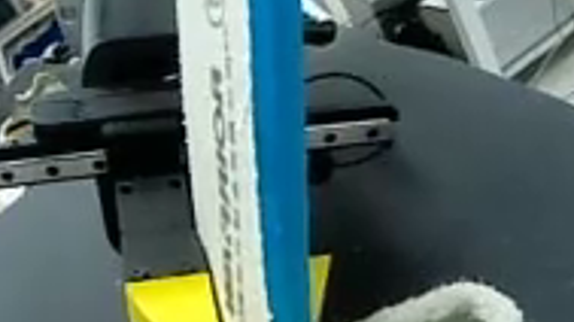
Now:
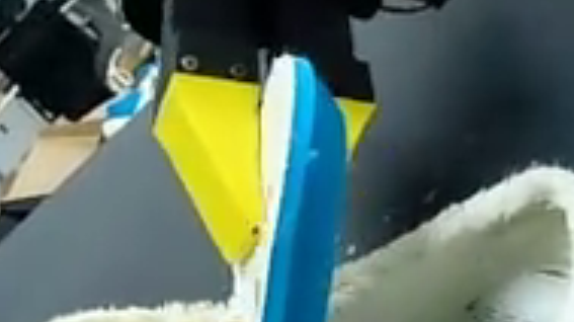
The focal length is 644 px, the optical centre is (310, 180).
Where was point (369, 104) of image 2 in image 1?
moved
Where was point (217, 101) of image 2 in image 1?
moved
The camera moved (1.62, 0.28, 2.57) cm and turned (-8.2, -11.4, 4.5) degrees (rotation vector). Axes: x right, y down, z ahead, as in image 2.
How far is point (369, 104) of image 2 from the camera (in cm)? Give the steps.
Match in image 1: it moved, so can't triangulate
Estimated depth ≈ 16.0 cm
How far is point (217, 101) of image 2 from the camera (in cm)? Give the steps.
Match in image 1: it moved, so can't triangulate
Estimated depth ≈ 14.4 cm
